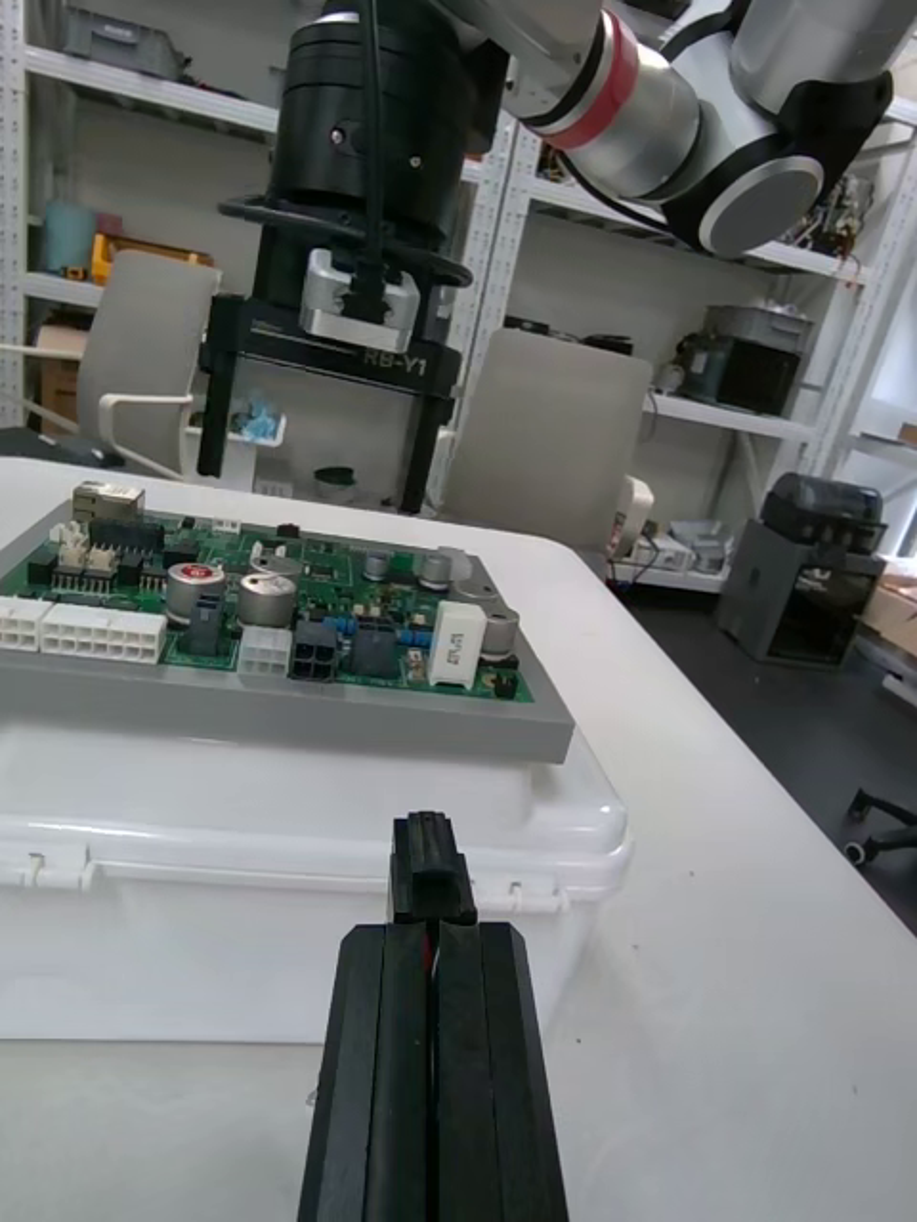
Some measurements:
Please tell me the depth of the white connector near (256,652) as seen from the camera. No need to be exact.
approx. 22 cm
